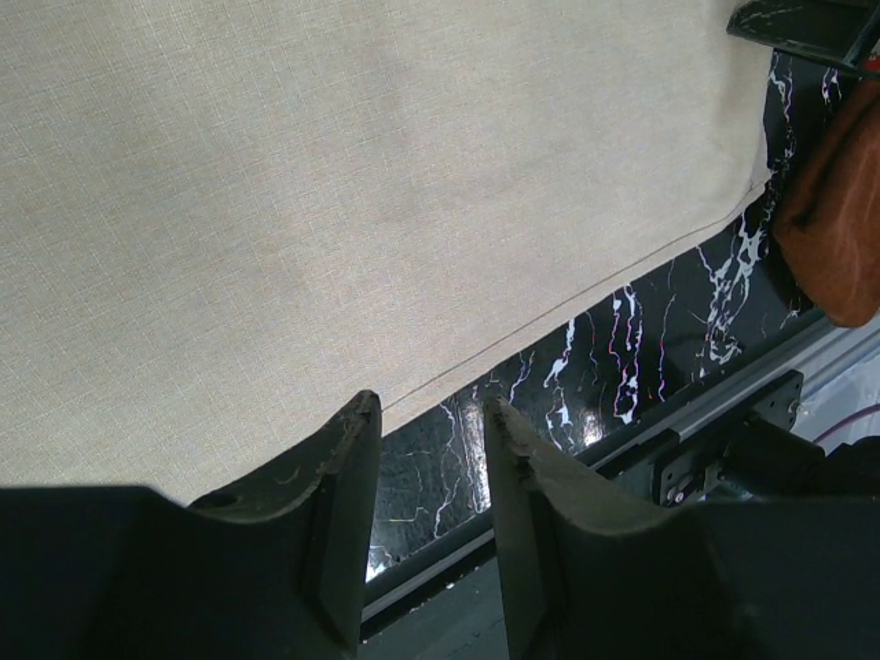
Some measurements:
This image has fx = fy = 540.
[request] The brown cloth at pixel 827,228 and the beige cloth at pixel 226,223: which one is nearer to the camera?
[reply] beige cloth
